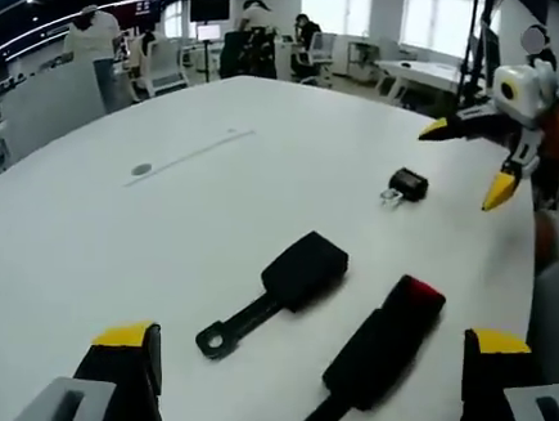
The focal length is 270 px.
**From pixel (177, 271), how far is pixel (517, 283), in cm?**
Around 39.3 cm, point to point.

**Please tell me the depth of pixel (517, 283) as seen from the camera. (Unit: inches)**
The depth is 8.8 in.

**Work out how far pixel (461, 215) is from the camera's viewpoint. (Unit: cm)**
It's roughly 32.8 cm from the lens.

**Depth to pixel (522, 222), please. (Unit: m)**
Roughly 0.304 m from the viewpoint.

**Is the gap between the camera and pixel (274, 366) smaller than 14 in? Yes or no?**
Yes.

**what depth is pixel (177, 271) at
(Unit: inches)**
10.9 in.

